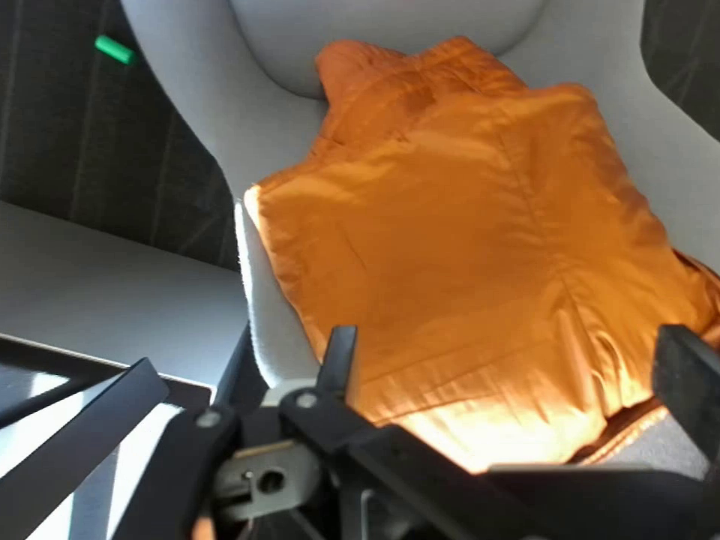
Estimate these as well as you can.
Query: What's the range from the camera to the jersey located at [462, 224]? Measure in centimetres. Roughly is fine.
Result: roughly 47 cm
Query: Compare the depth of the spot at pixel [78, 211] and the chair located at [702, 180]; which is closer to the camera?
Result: the chair located at [702, 180]
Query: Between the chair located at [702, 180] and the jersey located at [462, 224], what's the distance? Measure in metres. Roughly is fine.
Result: roughly 0.26 m
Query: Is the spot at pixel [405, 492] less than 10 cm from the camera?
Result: yes
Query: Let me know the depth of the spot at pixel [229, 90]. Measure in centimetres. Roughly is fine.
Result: roughly 76 cm
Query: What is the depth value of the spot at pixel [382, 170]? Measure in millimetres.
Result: roughly 528 mm
